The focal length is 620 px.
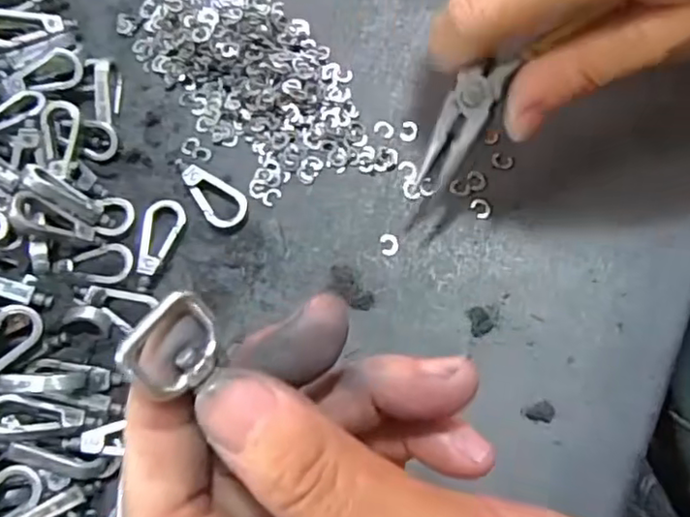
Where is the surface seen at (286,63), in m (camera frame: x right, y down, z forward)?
(-0.024, -0.080, 0.254)

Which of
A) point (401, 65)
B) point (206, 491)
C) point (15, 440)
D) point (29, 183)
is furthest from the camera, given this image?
point (401, 65)

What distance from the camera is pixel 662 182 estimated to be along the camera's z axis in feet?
0.761

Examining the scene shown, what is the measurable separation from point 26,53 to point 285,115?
4.40 inches

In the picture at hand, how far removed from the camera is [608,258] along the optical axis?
0.740 feet

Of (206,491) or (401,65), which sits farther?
(401,65)

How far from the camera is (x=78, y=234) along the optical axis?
23.5 cm

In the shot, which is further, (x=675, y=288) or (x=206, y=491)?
(x=675, y=288)

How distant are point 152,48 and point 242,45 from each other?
4.1 cm

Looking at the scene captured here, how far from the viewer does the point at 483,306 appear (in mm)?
225

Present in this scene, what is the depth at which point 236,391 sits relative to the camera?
0.125 meters

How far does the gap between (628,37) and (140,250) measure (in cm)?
18.1

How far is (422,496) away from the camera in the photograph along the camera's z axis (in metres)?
0.114

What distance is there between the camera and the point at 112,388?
0.226 meters

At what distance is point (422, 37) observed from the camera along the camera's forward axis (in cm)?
25.6

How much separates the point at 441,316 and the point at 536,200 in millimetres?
57

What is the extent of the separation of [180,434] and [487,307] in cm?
12.9

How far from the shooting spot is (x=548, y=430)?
0.210 metres

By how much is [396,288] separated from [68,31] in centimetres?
18.2

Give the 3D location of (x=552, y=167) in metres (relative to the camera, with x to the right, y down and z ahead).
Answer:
(0.079, -0.034, 0.236)

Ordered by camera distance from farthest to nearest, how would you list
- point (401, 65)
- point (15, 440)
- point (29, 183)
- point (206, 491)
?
point (401, 65) → point (29, 183) → point (15, 440) → point (206, 491)

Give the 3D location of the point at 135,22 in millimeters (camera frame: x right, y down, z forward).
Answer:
(-92, -104, 274)
